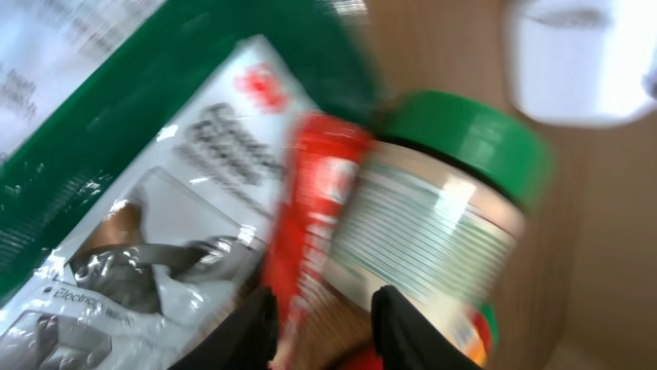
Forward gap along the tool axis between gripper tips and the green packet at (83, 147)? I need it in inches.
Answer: 0.2in
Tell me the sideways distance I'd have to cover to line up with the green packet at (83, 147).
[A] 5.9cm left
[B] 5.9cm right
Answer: A
